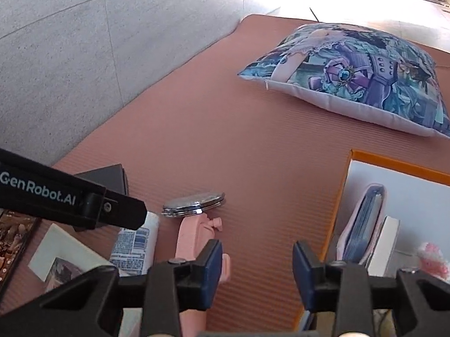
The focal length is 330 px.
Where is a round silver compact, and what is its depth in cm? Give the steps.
Position in the image: (197, 203)
Edges: (162, 210), (224, 199)
Size in pixels = sqrt((224 - 162)^2 + (210 - 199)^2) = 63 px
True size ≈ 6.8 cm
Depth = focal length * true size / size in pixels = 330 * 6.8 / 63 = 35.6 cm
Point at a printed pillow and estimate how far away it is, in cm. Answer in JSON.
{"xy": [365, 74], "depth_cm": 47.2}
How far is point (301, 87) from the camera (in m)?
0.501
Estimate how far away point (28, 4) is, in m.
0.322
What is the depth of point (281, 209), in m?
0.389
